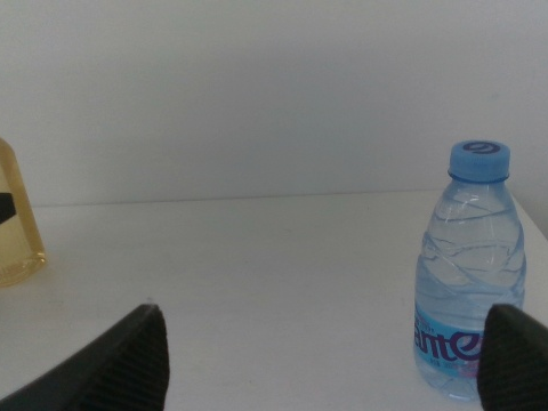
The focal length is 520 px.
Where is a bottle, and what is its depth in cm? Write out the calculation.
Location: (470, 266)
Opposite edges: (417, 266), (524, 274)
Size in the image = sqrt((524 - 417)^2 + (274 - 266)^2) = 107 px
True size ≈ 6.1 cm
Depth = focal length * true size / size in the image = 520 * 6.1 / 107 = 29.6 cm
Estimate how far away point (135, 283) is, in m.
0.471
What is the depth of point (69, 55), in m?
0.583
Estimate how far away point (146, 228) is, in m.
0.568
